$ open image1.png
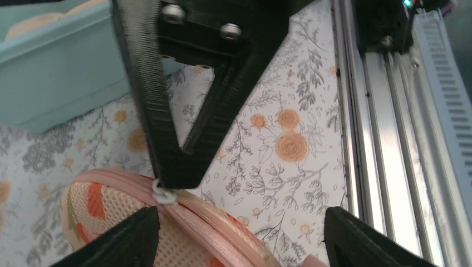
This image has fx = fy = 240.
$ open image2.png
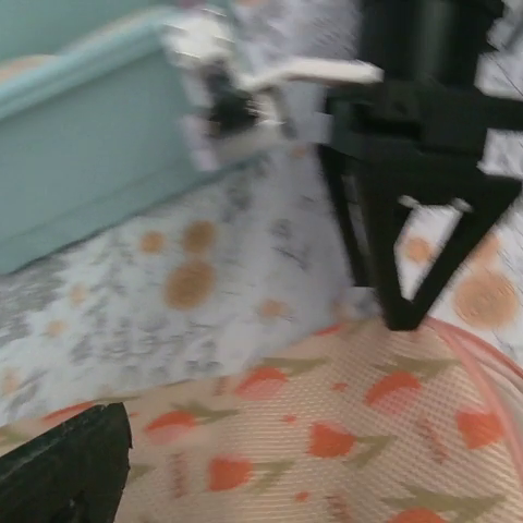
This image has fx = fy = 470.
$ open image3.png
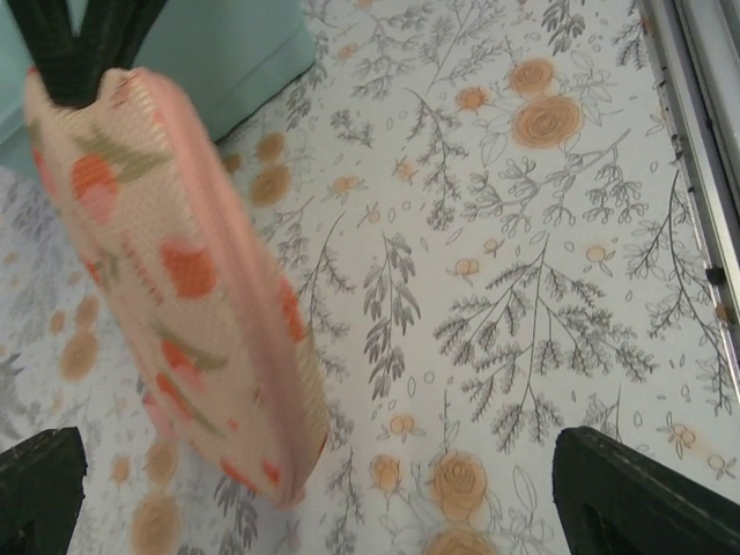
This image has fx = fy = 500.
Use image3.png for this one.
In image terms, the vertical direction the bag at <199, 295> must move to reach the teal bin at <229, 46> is up.
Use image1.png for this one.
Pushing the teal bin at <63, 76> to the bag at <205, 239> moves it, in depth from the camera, closer
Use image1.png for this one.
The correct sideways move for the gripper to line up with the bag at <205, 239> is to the left.
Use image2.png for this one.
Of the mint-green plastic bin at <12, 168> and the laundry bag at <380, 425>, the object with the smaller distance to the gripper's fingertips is the laundry bag.
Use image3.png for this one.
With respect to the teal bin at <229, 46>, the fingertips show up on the right side of the frame.
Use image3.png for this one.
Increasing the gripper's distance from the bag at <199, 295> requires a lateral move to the right.
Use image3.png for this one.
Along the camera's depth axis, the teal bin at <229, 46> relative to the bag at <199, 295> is farther.
